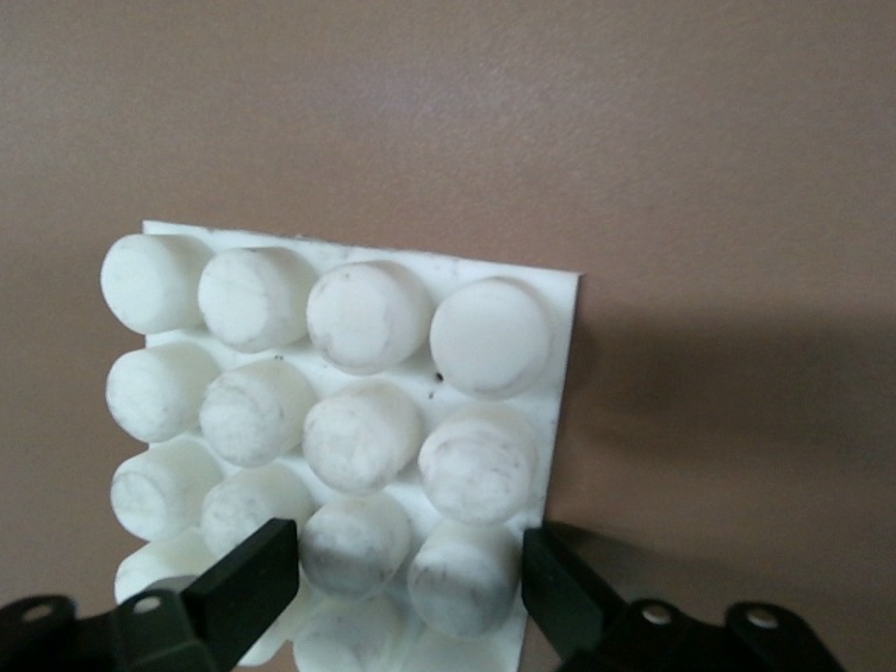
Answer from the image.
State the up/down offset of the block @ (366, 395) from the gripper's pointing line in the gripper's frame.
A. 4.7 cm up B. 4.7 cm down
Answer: A. 4.7 cm up
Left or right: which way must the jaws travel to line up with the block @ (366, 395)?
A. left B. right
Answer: A. left
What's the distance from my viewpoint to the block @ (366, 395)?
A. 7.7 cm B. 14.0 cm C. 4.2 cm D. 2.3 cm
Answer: B. 14.0 cm
